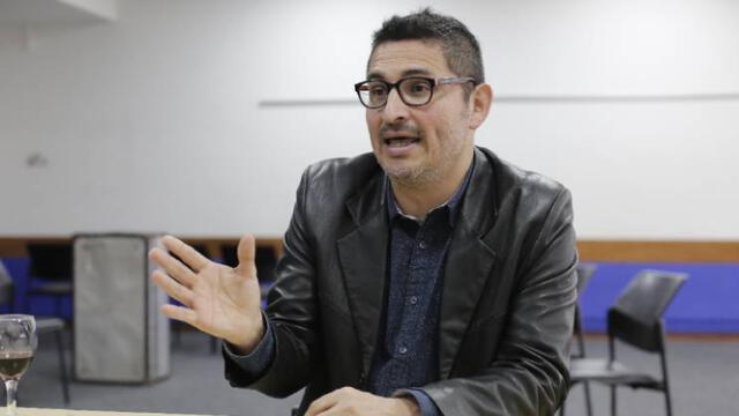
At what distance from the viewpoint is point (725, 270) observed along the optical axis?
6.84 m

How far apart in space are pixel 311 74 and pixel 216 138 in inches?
44.7

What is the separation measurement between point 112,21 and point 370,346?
699 centimetres

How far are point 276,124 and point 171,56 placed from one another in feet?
4.25

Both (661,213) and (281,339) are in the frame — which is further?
(661,213)

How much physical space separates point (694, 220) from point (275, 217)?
3.90m

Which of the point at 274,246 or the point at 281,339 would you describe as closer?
the point at 281,339

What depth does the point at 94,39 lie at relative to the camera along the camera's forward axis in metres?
7.80

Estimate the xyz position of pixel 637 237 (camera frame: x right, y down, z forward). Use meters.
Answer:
(2.46, 0.27, 7.02)

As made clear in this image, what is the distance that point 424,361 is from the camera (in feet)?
5.39

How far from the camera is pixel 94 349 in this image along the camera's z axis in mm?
5027

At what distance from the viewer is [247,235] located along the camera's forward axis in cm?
133

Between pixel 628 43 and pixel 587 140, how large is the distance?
98cm

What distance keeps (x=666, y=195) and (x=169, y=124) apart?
4.83 m

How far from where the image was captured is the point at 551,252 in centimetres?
162

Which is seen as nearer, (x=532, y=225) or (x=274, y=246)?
(x=532, y=225)

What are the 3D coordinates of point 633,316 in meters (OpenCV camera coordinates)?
(1.18, 0.48, 3.44)

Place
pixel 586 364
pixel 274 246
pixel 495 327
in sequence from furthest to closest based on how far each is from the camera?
pixel 274 246 → pixel 586 364 → pixel 495 327

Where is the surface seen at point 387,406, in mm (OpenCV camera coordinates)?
(30, 333, 1289)

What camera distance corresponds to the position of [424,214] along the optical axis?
1748 mm

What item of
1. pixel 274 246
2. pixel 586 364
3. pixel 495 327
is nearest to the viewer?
pixel 495 327

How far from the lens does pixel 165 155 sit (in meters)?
7.70

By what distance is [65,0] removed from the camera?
6930 millimetres
